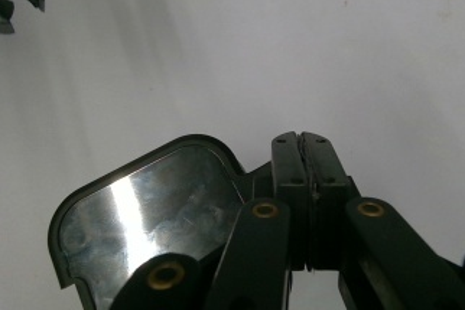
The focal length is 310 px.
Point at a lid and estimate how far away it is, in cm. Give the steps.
Position in the image: (146, 205)
Edges: (55, 269), (241, 168)
Size in pixels = √((241 − 55)² + (269 − 168)²) = 212 px
Physical size ≈ 7.5 cm
Depth = focal length × physical size ÷ size in pixels = 310 × 7.5 ÷ 212 = 11.0 cm
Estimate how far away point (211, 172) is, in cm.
12.6
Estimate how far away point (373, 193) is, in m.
0.195
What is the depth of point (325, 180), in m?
0.080
